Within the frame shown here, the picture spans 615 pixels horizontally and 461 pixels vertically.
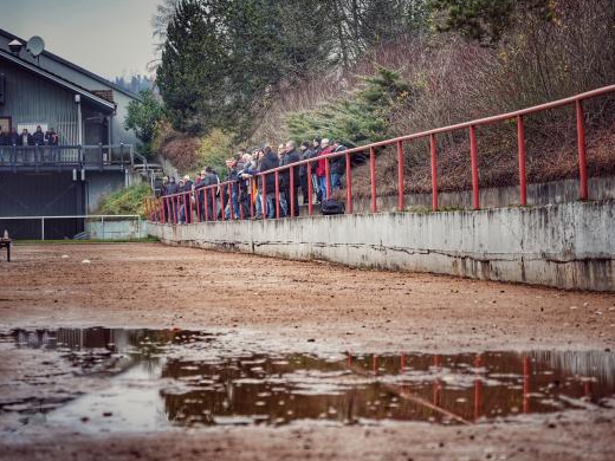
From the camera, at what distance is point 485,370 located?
722cm

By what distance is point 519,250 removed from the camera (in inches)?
582

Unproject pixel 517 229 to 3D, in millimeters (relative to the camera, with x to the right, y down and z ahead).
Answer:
(2540, -7, 14817)

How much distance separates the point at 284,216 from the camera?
27590 mm

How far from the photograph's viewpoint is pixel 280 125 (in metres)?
49.8

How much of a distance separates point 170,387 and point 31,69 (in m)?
58.3

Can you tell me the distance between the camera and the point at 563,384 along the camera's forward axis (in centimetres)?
660

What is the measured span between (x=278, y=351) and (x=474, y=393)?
228cm

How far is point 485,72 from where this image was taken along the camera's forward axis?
81.1 ft

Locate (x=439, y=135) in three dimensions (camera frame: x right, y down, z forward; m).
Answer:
(2.68, -1.93, 24.86)

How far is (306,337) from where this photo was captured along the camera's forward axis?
9281 millimetres

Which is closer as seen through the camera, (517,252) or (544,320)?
(544,320)

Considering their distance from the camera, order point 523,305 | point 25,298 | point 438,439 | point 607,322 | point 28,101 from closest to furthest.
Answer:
point 438,439 → point 607,322 → point 523,305 → point 25,298 → point 28,101

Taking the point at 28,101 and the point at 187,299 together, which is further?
the point at 28,101

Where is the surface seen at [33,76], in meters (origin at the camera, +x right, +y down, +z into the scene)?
(-14.34, -8.08, 63.86)

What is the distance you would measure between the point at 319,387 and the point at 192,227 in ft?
114

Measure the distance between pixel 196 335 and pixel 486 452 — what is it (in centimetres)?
500

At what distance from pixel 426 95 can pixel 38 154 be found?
36.1 m

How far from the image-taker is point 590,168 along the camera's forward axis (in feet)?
56.1

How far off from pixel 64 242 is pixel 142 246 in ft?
27.7

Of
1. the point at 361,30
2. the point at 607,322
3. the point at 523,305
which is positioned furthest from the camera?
the point at 361,30

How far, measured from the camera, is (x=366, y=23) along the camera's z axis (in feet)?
169

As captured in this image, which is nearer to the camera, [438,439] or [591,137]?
[438,439]
